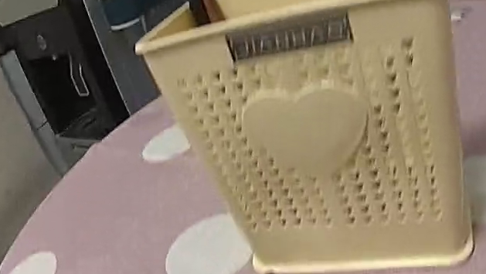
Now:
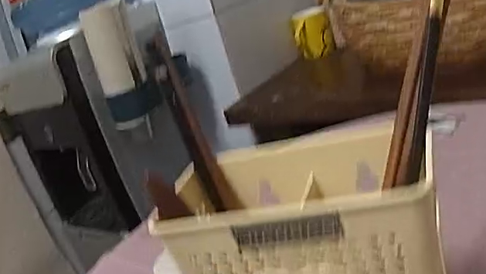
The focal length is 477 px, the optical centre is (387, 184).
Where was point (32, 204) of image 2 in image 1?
[23, 118]
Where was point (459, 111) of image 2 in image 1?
[465, 4]
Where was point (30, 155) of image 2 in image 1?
[23, 68]
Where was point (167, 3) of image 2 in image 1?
out of view
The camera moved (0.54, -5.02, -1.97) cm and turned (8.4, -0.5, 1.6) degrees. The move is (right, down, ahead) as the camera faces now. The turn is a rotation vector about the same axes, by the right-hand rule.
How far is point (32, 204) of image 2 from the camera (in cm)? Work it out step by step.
In image 1: (23, 118)
Lens distortion: too large to triangulate
Estimated depth ≈ 90.8 cm
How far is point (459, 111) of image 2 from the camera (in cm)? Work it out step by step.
In image 1: (465, 4)
Lens distortion: too large to triangulate
Estimated depth ≈ 63.2 cm
